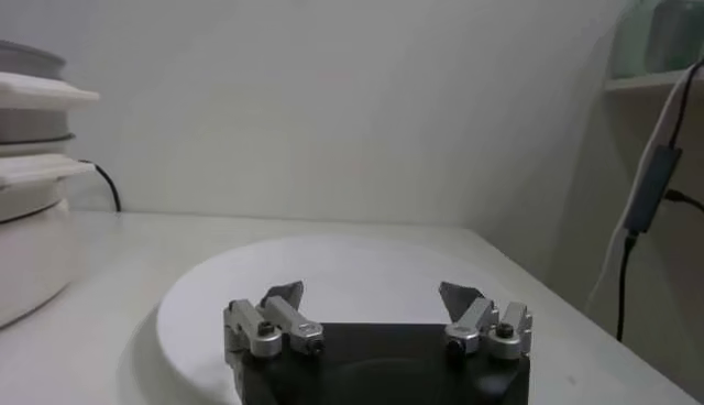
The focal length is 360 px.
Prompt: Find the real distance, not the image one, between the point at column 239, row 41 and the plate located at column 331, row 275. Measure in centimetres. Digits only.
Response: 41.2

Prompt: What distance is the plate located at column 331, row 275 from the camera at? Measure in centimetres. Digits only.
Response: 42.4

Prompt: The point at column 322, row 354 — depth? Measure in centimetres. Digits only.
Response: 13.9

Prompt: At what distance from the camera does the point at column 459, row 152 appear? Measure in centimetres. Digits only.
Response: 64.7

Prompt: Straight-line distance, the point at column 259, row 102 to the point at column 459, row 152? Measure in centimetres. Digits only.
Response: 35.9

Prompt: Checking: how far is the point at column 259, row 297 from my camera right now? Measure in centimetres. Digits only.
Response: 35.9

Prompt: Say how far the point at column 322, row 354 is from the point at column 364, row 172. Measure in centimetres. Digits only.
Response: 51.7

